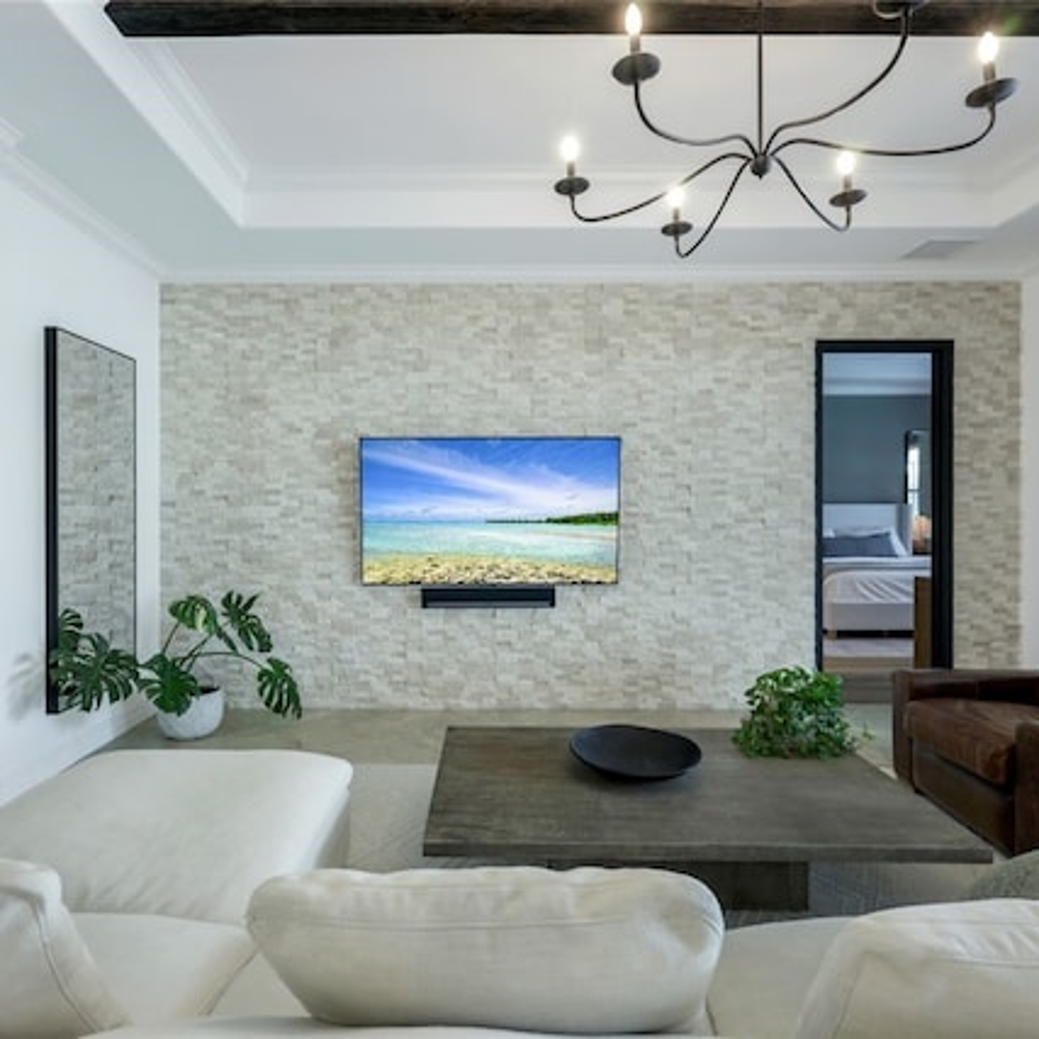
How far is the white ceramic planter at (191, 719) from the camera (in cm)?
383.1
